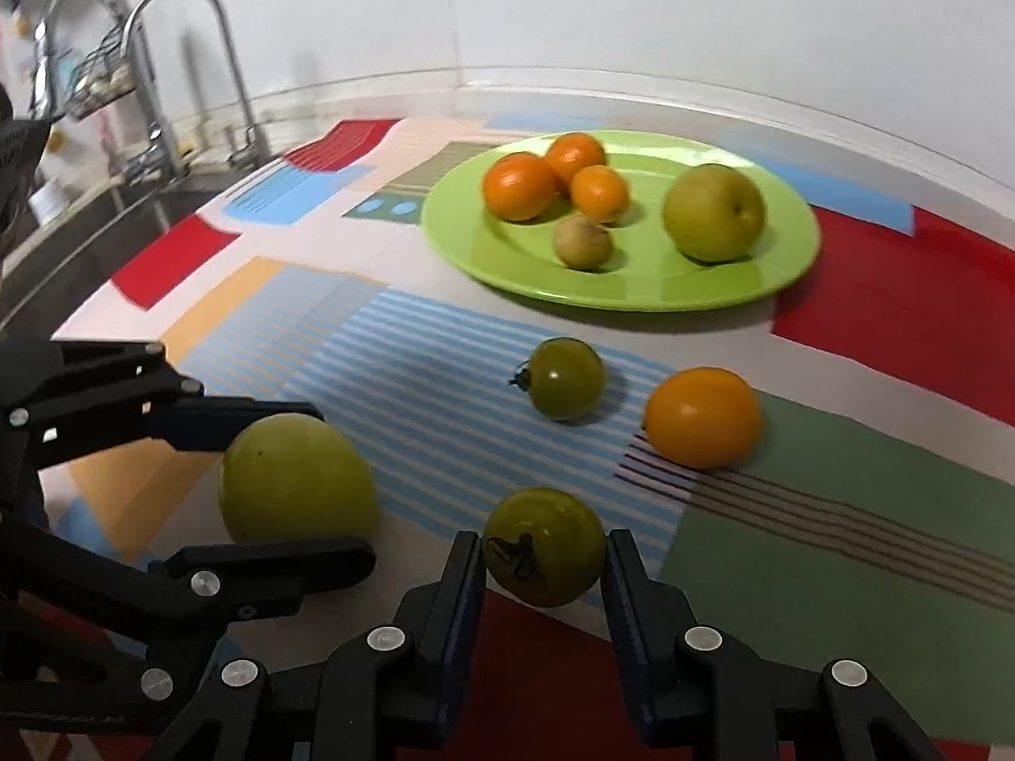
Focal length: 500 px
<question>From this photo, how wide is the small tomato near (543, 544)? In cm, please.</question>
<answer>2.8 centimeters</answer>
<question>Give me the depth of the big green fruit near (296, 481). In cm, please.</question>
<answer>11.6 centimeters</answer>
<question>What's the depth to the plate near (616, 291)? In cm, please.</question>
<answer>19.5 centimeters</answer>
